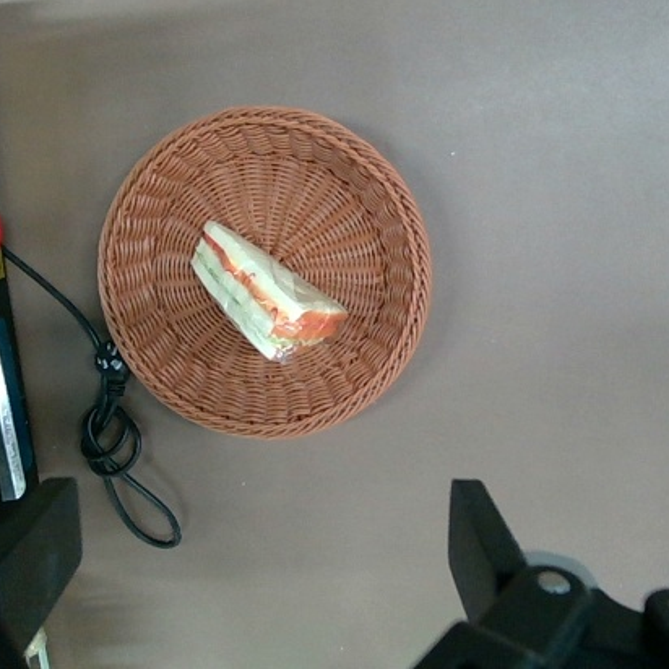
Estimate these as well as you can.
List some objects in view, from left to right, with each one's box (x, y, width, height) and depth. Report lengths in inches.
- brown wicker basket: [99, 107, 331, 330]; 22.4 in
- wrapped sandwich: [192, 221, 155, 141]; 19.0 in

